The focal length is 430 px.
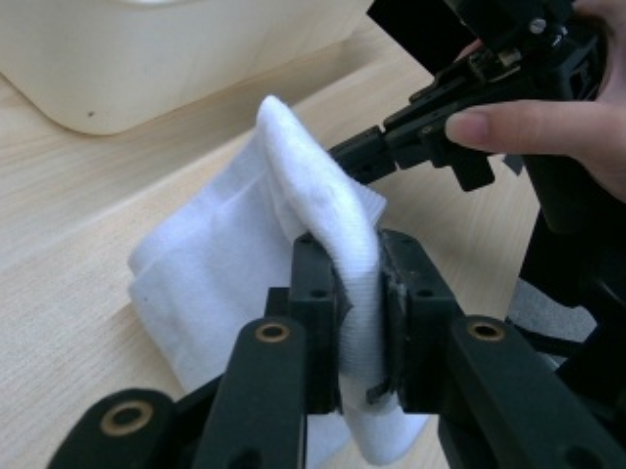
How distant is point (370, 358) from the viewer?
88 mm

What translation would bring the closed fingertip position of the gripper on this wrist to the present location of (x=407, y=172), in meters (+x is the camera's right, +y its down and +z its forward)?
(0.057, -0.052, 0.193)

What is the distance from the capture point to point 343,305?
9.1 centimetres

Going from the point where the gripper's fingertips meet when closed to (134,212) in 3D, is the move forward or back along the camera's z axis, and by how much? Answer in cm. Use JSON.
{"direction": "forward", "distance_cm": 7.4}

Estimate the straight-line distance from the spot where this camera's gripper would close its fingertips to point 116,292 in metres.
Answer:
0.102

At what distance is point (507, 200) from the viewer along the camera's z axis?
35.5cm

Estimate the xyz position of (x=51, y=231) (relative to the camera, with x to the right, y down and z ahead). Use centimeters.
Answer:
(-10.2, -0.1, 16.6)

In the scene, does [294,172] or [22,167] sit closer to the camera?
[294,172]

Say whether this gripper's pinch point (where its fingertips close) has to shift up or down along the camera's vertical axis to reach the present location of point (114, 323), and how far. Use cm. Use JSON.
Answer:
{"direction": "down", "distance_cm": 2.6}

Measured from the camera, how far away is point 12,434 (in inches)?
5.02

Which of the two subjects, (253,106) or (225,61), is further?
(253,106)

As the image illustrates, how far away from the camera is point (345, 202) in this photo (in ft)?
0.316

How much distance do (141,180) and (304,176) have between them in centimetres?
12.5

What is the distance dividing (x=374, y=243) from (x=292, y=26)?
0.205 m

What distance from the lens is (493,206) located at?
0.338 meters

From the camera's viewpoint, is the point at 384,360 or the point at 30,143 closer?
the point at 384,360

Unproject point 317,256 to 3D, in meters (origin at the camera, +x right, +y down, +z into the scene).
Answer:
(0.001, 0.005, 0.093)

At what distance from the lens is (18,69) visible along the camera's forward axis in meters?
0.177

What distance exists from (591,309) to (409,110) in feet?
0.706

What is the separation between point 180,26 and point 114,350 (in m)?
0.127

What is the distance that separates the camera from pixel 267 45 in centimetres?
24.9

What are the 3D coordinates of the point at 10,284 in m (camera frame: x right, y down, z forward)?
(-0.106, 0.017, 0.149)

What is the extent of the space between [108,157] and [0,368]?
0.326ft

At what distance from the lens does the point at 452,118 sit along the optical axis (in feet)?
0.600

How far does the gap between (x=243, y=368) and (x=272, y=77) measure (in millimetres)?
267

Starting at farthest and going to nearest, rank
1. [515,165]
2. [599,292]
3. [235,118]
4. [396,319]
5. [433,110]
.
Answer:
[515,165] > [599,292] > [235,118] > [433,110] > [396,319]

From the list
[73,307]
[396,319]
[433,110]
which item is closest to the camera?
[396,319]
